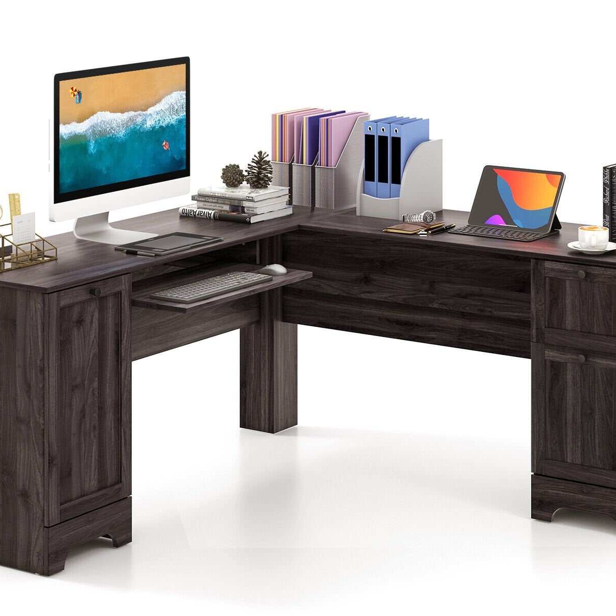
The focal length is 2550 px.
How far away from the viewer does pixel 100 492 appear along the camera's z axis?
26.6 ft

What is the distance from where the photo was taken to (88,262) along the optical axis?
26.8ft

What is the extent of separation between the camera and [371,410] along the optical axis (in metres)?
10.8

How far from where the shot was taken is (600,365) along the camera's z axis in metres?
8.31

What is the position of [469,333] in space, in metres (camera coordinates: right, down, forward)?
(0.58, 0.09, 9.21)

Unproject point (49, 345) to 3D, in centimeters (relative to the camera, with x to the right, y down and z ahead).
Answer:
(-78, 11, 767)

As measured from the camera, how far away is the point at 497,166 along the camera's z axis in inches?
363

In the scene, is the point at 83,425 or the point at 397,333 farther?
the point at 397,333

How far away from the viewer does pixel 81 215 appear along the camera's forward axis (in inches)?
338

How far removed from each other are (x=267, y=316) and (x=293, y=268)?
32cm

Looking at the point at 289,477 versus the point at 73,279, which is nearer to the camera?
the point at 73,279

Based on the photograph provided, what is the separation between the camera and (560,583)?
308 inches

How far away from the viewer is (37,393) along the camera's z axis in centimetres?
773

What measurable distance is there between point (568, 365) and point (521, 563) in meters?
0.73

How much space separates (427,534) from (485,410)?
2.26 m

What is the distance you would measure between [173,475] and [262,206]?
1.06 metres

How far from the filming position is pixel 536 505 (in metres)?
8.66

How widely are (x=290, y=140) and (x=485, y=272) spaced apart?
4.37 feet

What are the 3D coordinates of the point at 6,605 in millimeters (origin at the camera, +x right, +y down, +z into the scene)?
(-895, 884, 7578)

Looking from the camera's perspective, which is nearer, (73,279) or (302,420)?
(73,279)

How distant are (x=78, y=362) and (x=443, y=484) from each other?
1.91m
